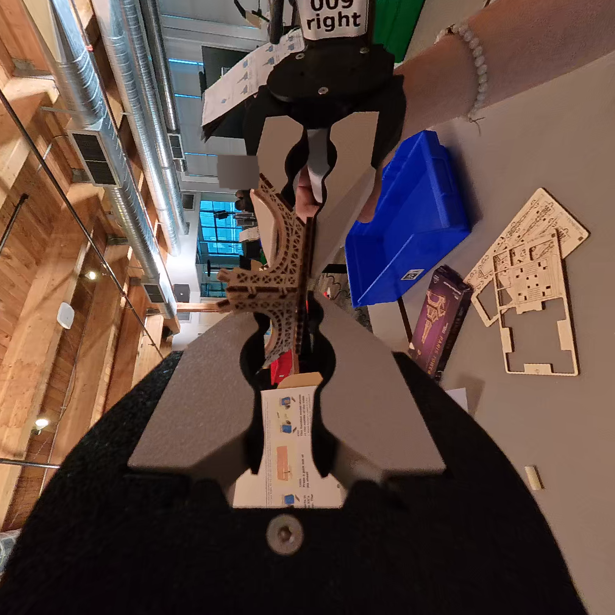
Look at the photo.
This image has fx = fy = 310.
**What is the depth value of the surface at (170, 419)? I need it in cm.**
About 7.0cm from the camera.

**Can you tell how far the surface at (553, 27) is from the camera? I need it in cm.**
The camera is 24.5cm from the surface at (553, 27).

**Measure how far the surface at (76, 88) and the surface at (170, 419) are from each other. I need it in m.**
Looks like 4.178m.

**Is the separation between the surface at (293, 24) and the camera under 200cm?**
No.

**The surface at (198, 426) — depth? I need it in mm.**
69mm or so.

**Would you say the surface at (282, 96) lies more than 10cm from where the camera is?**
Yes.

